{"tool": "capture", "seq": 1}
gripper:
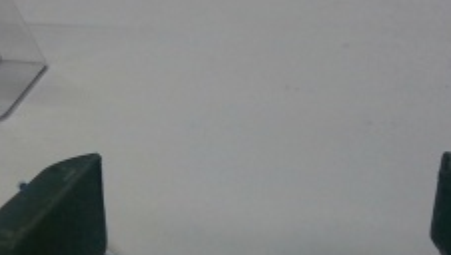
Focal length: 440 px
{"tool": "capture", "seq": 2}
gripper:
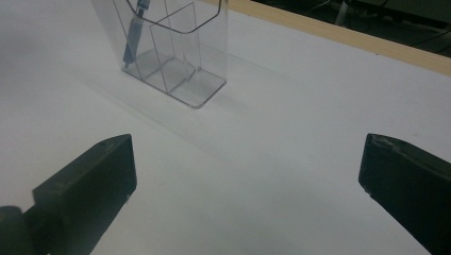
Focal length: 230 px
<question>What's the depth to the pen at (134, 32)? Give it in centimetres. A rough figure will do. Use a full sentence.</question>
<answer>The pen at (134, 32) is at a depth of 22 cm.</answer>
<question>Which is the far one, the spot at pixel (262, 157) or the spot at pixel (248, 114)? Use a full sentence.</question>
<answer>In this photo, of the spot at pixel (262, 157) and the spot at pixel (248, 114), the more distant one is the spot at pixel (248, 114).</answer>
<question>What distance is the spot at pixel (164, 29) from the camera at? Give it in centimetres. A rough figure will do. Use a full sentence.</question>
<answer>The spot at pixel (164, 29) sits 19 cm from the camera.</answer>
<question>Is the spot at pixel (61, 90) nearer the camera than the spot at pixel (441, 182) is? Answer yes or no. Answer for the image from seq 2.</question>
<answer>No.</answer>
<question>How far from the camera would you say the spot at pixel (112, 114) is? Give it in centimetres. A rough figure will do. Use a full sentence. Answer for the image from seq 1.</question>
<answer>The distance between the lens and the spot at pixel (112, 114) is 26 cm.</answer>
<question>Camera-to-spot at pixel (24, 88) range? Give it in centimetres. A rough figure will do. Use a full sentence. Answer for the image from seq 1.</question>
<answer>The range from the camera to the spot at pixel (24, 88) is 28 cm.</answer>
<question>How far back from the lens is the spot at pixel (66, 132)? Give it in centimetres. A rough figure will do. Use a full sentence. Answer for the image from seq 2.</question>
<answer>Measured from the camera, the spot at pixel (66, 132) is 23 cm away.</answer>
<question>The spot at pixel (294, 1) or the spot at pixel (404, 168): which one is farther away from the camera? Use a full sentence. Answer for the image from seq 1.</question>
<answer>Of the spot at pixel (294, 1) and the spot at pixel (404, 168), the camera is farther from the spot at pixel (294, 1).</answer>
